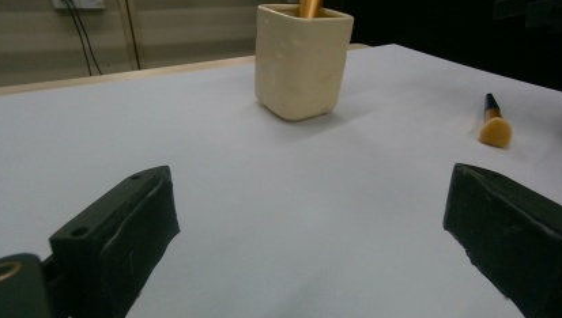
How far back from the lens is the spot at pixel [366, 223]? A rough figure will do.
Answer: Roughly 21 cm.
farther from camera: the spot at pixel [512, 127] than the spot at pixel [185, 10]? (yes/no)
Answer: No.
How far into the scene is the spot at pixel [399, 97], counting from the camera? A rough figure will do.
Answer: Roughly 42 cm.
